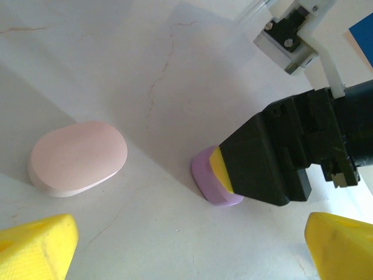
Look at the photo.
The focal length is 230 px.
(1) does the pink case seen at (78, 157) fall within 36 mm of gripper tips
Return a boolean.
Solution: False
